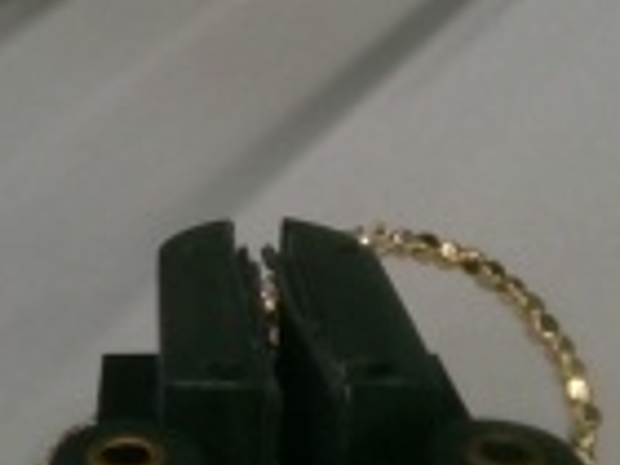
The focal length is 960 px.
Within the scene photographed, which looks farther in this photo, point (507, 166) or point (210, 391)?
point (507, 166)

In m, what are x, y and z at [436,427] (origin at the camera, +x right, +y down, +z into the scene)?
(0.010, 0.016, 0.079)

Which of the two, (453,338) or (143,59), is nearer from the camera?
(453,338)

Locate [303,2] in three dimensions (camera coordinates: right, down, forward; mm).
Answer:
(-2, -56, 238)

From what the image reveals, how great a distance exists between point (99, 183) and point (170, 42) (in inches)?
1.74

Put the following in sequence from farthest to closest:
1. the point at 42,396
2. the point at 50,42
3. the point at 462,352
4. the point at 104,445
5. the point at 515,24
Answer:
the point at 515,24
the point at 50,42
the point at 462,352
the point at 42,396
the point at 104,445

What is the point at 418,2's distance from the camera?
9.66 inches

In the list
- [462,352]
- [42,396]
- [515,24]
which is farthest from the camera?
[515,24]

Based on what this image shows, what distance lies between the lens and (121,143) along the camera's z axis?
8.06 inches

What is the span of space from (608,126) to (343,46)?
0.208ft

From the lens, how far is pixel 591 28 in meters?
0.251

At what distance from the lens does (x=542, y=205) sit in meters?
0.217

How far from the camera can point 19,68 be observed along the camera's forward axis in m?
0.210

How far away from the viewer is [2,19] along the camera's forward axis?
21.7 centimetres

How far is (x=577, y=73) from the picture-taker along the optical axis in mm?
242

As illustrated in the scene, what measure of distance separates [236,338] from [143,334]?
0.101 m

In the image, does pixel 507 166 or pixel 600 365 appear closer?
pixel 600 365

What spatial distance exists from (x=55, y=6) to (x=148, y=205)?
0.061 metres

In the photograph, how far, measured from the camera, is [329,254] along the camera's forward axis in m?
0.099

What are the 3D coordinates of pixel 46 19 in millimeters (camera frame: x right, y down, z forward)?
(-62, -50, 219)

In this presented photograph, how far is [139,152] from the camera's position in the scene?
20.4 centimetres

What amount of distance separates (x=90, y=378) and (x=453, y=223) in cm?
8.4

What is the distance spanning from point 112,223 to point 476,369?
7.7cm
